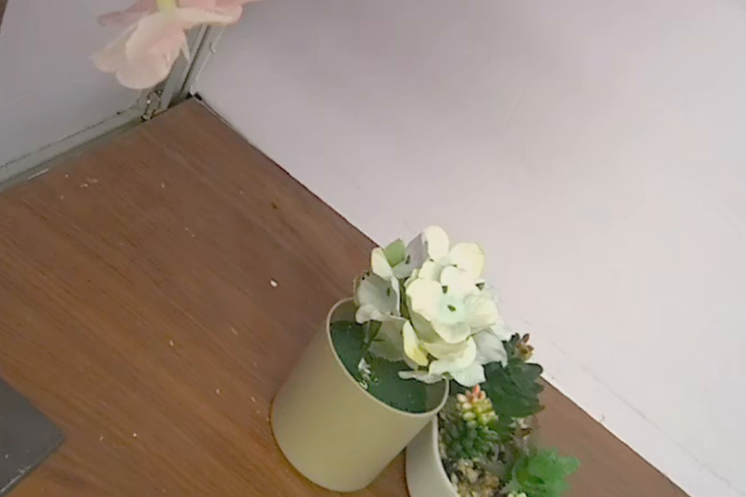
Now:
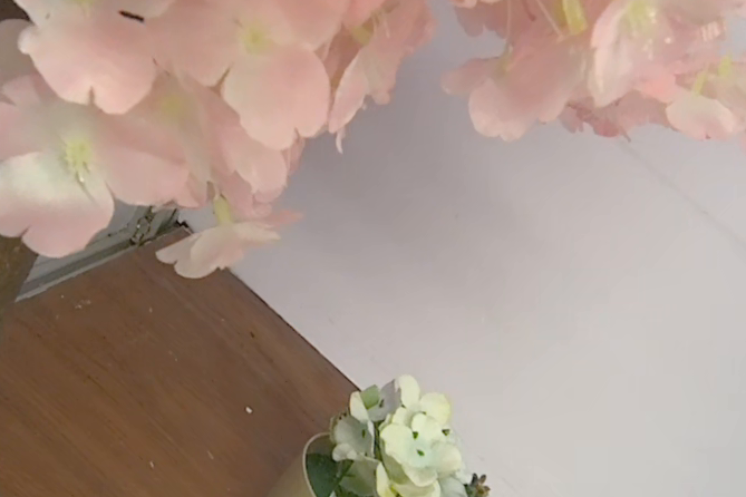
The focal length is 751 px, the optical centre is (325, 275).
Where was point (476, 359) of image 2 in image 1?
[514, 217]
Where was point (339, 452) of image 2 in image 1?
[363, 314]
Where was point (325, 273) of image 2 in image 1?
[347, 138]
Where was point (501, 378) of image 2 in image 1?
[542, 236]
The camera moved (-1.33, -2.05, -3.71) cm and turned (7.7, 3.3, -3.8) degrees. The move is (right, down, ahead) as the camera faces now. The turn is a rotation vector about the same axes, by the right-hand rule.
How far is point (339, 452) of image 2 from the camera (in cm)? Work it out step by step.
In image 1: (363, 314)
Lens distortion: small, but non-square pixels can throw off triangulation
Estimated depth ≈ 40.0 cm
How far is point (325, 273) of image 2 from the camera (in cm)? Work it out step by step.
In image 1: (347, 138)
Lens distortion: small, but non-square pixels can throw off triangulation
Estimated depth ≈ 68.4 cm
